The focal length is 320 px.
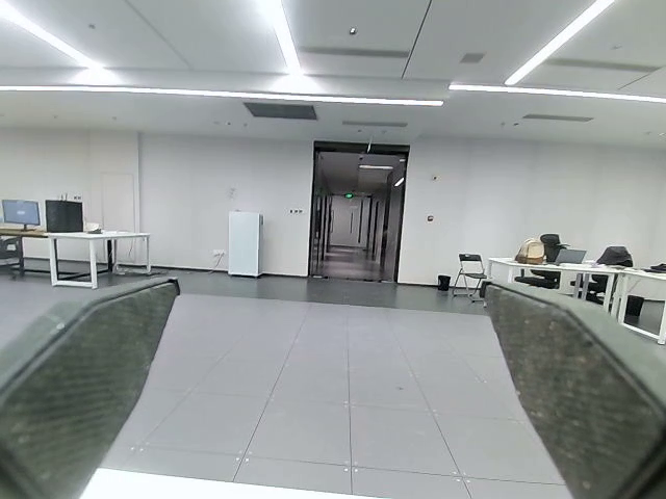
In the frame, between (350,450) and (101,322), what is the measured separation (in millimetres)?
1477

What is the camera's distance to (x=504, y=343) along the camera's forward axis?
85mm

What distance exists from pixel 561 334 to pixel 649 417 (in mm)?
20

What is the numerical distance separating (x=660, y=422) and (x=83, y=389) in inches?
3.73

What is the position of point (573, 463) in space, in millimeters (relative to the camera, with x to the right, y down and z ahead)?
(47, 38, 61)

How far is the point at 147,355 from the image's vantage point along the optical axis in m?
0.082

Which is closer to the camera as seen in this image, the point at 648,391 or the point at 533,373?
the point at 648,391

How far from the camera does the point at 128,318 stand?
0.073 metres

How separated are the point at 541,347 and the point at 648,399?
0.024 metres

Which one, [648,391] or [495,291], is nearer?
[648,391]

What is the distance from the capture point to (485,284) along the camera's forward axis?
0.310 feet

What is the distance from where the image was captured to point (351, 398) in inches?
67.11

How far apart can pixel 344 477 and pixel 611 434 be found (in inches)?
53.93

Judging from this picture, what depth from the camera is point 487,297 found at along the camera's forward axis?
9.2 cm

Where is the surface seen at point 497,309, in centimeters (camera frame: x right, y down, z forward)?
(4.6, 1.2, 8.7)

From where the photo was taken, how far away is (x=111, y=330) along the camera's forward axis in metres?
0.067

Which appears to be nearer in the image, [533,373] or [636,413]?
[636,413]

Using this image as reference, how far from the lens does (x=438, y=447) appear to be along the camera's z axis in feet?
4.533

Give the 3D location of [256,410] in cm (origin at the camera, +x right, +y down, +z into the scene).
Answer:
(-36.7, 69.8, 154.4)

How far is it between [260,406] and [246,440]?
0.235m

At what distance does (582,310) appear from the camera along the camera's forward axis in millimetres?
62
